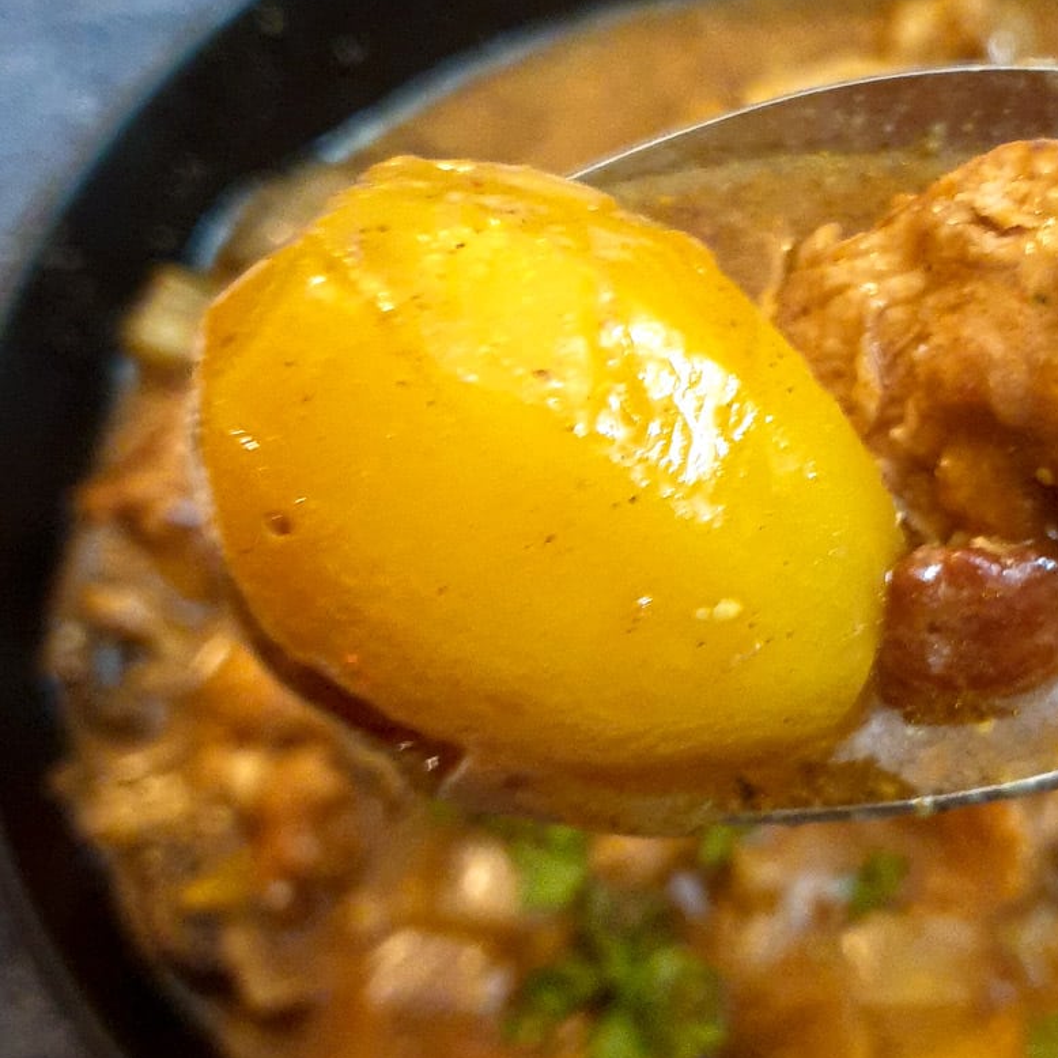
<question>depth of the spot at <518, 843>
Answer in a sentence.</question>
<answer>The estimated depth of the spot at <518, 843> from the camera is 18.0 cm.</answer>
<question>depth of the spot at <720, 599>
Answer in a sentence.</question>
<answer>The estimated depth of the spot at <720, 599> from the camera is 12.9 cm.</answer>
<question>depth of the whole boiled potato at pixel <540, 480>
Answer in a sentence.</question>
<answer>The estimated depth of the whole boiled potato at pixel <540, 480> from the camera is 12.4 cm.</answer>
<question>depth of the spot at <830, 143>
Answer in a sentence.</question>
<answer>The estimated depth of the spot at <830, 143> from the camera is 16.2 cm.</answer>
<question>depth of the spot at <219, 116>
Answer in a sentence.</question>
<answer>The estimated depth of the spot at <219, 116> from the camera is 18.9 cm.</answer>
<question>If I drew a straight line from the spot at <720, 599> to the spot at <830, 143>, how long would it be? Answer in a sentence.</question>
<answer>A string stretched from the spot at <720, 599> to the spot at <830, 143> would measure 4.9 cm.</answer>
